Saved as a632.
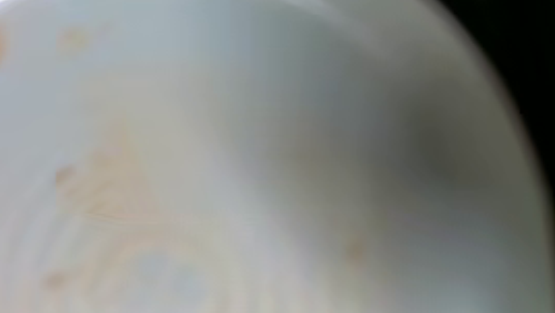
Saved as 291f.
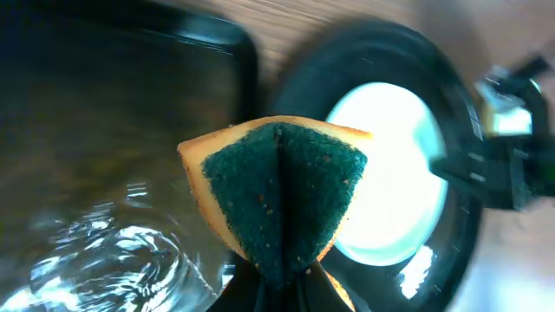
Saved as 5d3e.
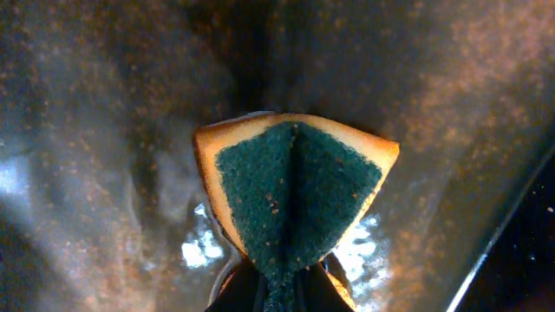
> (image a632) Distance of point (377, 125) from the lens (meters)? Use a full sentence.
The z-distance from the camera to point (377, 125) is 0.167 m.
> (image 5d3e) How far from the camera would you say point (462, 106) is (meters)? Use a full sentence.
Measured from the camera, point (462, 106) is 0.091 m away.
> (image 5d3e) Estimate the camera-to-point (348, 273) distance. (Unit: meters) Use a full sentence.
The z-distance from the camera to point (348, 273) is 0.111 m.
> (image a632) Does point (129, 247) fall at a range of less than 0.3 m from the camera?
Yep
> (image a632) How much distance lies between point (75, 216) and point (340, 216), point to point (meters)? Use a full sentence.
distance from point (75, 216) to point (340, 216) is roughly 0.065 m
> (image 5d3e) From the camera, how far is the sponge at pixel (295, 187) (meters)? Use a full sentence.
The estimated depth of the sponge at pixel (295, 187) from the camera is 0.081 m.
